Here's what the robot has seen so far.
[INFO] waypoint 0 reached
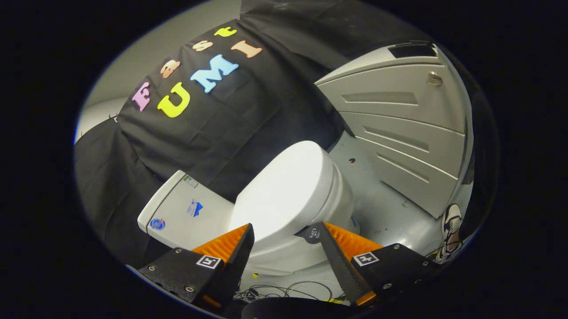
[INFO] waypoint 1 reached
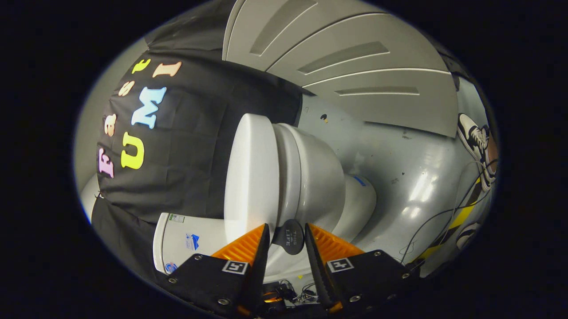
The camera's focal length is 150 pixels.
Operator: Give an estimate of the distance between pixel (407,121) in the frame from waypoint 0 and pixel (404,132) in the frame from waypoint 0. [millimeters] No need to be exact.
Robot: 42
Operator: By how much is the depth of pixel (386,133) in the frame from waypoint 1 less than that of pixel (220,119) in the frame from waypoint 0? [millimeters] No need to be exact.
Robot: 563
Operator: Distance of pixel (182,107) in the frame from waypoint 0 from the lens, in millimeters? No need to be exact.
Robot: 860
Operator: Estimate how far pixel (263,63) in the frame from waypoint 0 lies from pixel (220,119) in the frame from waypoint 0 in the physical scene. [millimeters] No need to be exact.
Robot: 621
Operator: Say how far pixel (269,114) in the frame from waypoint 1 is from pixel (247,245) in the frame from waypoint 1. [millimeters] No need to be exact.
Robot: 1020
